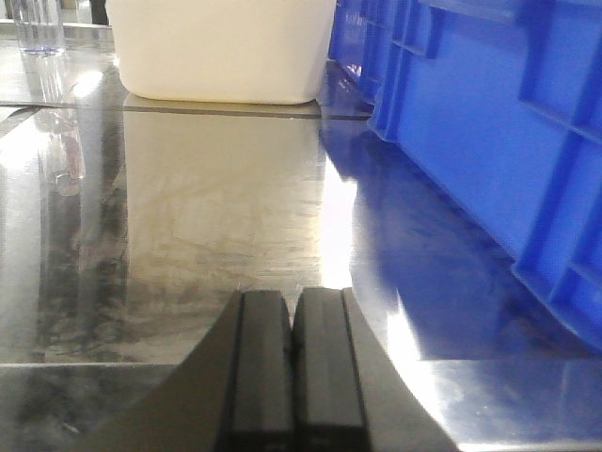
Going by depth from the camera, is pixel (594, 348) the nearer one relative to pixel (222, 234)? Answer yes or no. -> Yes.
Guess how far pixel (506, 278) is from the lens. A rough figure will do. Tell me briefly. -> From the viewpoint of this photo, pixel (506, 278) is 10 inches away.
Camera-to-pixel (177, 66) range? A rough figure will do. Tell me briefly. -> Relative to the camera, pixel (177, 66) sits at a depth of 19 inches.
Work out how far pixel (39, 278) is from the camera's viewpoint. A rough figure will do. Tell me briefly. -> Measured from the camera, pixel (39, 278) is 9 inches away.
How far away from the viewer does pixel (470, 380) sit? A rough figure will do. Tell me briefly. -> Along the camera's viewing axis, pixel (470, 380) is 7 inches out.
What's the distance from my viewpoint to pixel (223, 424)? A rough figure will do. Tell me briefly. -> In camera coordinates, pixel (223, 424) has a depth of 3 inches.
